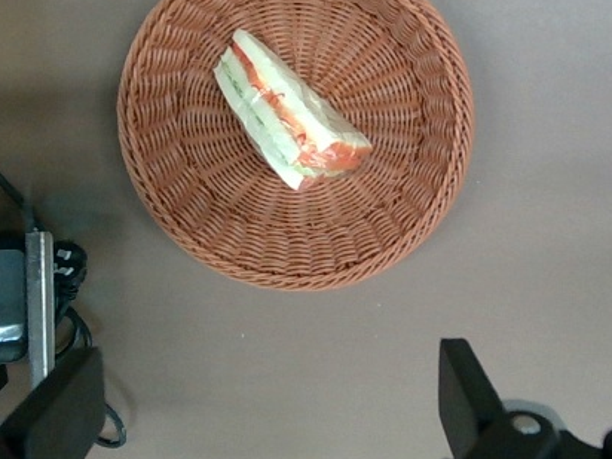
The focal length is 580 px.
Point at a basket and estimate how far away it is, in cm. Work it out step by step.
Location: (176, 184)
Edges: (118, 115), (473, 115)
Apparent size = 473 - 118 = 355 px
Physical size ≈ 28.9 cm
Distance = focal length * physical size / apparent size = 580 * 28.9 / 355 = 47.2 cm
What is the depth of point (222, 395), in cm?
59.3
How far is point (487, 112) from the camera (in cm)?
52.9
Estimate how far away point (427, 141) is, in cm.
51.0
